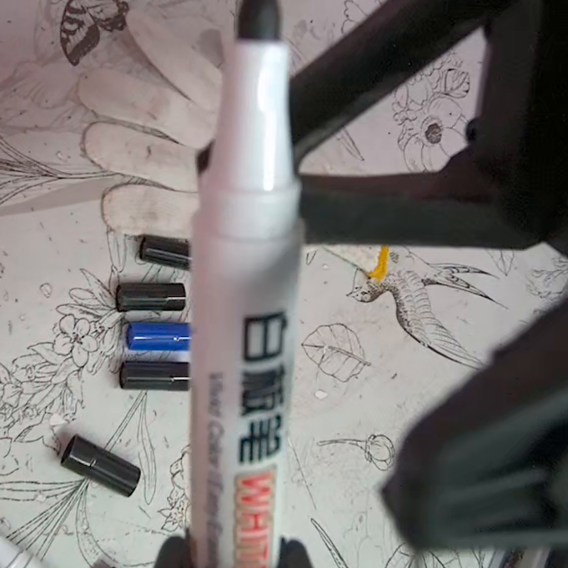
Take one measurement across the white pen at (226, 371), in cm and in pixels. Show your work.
Physical size ≈ 1.2 cm
Edges: (191, 370), (291, 374)
Size in pixels = sqrt((291 - 191)^2 + (374 - 370)^2) = 100 px
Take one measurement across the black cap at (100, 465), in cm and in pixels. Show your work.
Physical size ≈ 3.6 cm
Edges: (64, 448), (137, 484)
Size in pixels = sqrt((137 - 64)^2 + (484 - 448)^2) = 81 px
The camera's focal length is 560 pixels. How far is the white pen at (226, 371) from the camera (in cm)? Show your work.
Depth = focal length * physical size / size in pixels = 560 * 1.2 / 100 = 6.7 cm
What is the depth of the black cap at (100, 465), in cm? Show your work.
Depth = focal length * physical size / size in pixels = 560 * 3.6 / 81 = 24.9 cm
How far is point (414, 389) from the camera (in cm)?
35.8
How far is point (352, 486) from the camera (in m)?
0.32
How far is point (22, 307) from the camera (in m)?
0.26
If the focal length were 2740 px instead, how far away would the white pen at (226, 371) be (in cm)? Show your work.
Depth = focal length * physical size / size in pixels = 2740 * 1.2 / 100 = 32.9 cm
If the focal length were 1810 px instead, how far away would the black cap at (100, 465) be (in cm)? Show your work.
Depth = focal length * physical size / size in pixels = 1810 * 3.6 / 81 = 80.4 cm
